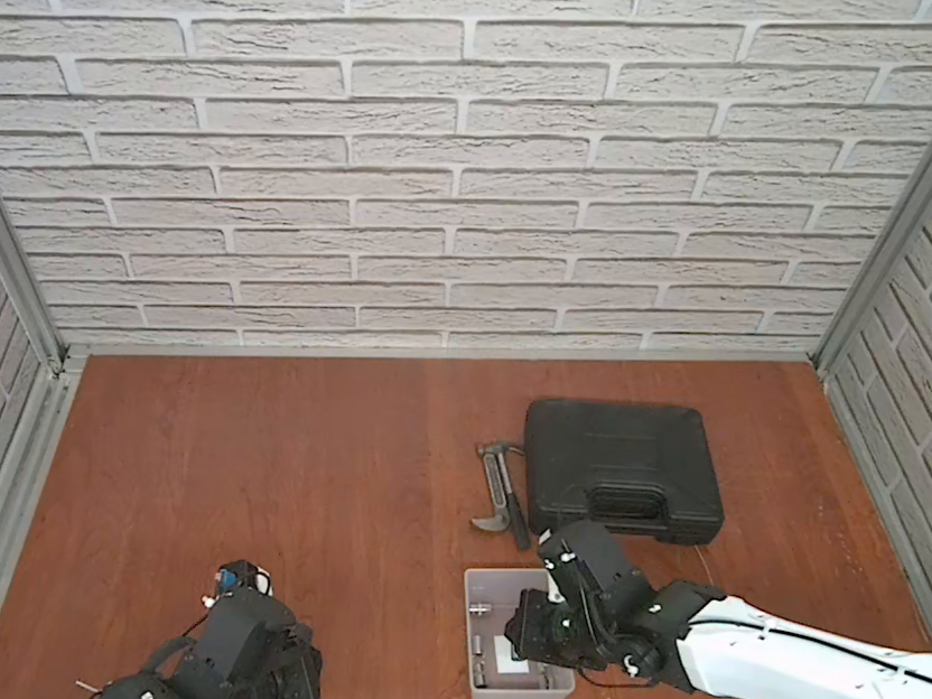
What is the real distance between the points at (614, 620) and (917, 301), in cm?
71.1
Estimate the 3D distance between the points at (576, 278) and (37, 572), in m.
0.82
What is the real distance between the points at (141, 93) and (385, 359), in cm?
50.1
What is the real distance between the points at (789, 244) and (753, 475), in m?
0.32
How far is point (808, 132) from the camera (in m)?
0.99
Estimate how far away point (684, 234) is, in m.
1.11
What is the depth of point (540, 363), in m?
1.24
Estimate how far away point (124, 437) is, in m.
1.14
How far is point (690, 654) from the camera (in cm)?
60.6
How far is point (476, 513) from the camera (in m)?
1.04
